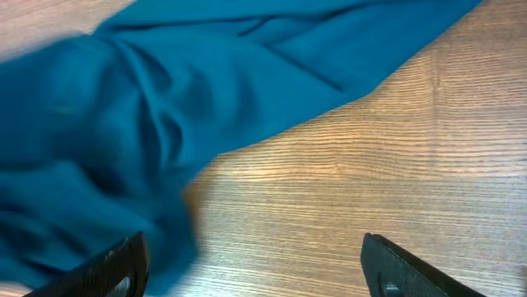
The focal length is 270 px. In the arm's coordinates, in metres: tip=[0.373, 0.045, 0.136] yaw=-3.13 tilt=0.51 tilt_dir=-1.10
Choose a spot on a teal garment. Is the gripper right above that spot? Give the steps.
Teal garment: pixel (196, 75)
Where the gripper would land: (301, 191)
Error right in the picture ≈ -0.102 m
Error up in the picture ≈ 0.110 m
Picture right, in the arm's axes = (cos(yaw), sin(yaw)) = (cos(-3.13), sin(-3.13)) = (-1.000, -0.012)
Picture up, in the arm's axes = (-sin(yaw), cos(yaw)) = (0.012, -1.000)
Move = error right × picture right + error up × picture up = -0.102 × (-1.000, -0.012) + 0.110 × (0.012, -1.000) = (0.103, -0.109) m
New position = tip + move = (0.373, 0.045) + (0.103, -0.109) = (0.476, -0.064) m
Distance to move = √(0.103² + (-0.109)²) = 0.150 m
Lined up (within 0.02 m)? 0.150 ≥ 0.02, so no
